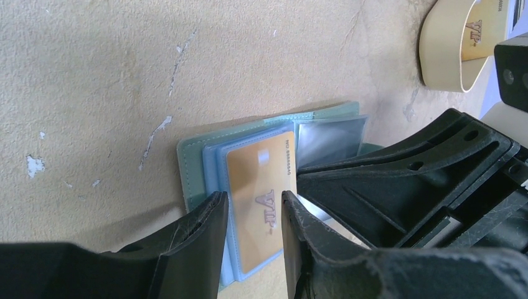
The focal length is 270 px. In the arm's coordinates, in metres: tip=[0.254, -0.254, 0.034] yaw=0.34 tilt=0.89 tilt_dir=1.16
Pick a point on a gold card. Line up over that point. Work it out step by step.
Gold card: at (261, 162)
Where the gripper would land: (240, 190)
Error right in the picture: about 0.016 m
Error up in the picture: about 0.015 m
Picture right, in the arm's axes = (cos(yaw), sin(yaw)) = (cos(0.34), sin(0.34)) = (0.943, 0.333)
Picture up, in the arm's axes = (-sin(yaw), cos(yaw)) = (-0.333, 0.943)
Move = error right * picture right + error up * picture up = 0.016 * (0.943, 0.333) + 0.015 * (-0.333, 0.943) = (0.010, 0.019) m
Goal = tip + move = (0.254, -0.254) + (0.010, 0.019) = (0.264, -0.235) m
Length of the move = sqrt(0.010^2 + 0.019^2) = 0.021 m
Already lined up (within 0.02 m)? 0.021 >= 0.02, so no
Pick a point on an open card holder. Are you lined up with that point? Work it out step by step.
Open card holder: at (193, 162)
Where the gripper would land: (240, 190)
Error right in the picture: about -0.025 m
Error up in the picture: about 0.019 m
Picture right, in the arm's axes = (cos(yaw), sin(yaw)) = (cos(0.34), sin(0.34)) = (0.943, 0.333)
Picture up, in the arm's axes = (-sin(yaw), cos(yaw)) = (-0.333, 0.943)
Move = error right * picture right + error up * picture up = -0.025 * (0.943, 0.333) + 0.019 * (-0.333, 0.943) = (-0.030, 0.010) m
Goal = tip + move = (0.254, -0.254) + (-0.030, 0.010) = (0.224, -0.244) m
Length of the move = sqrt((-0.030)^2 + 0.010^2) = 0.032 m
Lined up (within 0.02 m)? 0.032 >= 0.02, so no
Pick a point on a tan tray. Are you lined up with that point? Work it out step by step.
Tan tray: at (439, 56)
Where the gripper would land: (240, 190)
Error right in the picture: about 0.240 m
Error up in the picture: about 0.094 m
Picture right, in the arm's axes = (cos(yaw), sin(yaw)) = (cos(0.34), sin(0.34)) = (0.943, 0.333)
Picture up, in the arm's axes = (-sin(yaw), cos(yaw)) = (-0.333, 0.943)
Move = error right * picture right + error up * picture up = 0.240 * (0.943, 0.333) + 0.094 * (-0.333, 0.943) = (0.195, 0.169) m
Goal = tip + move = (0.254, -0.254) + (0.195, 0.169) = (0.449, -0.085) m
Length of the move = sqrt(0.195^2 + 0.169^2) = 0.258 m
Lined up (within 0.02 m)? 0.258 >= 0.02, so no
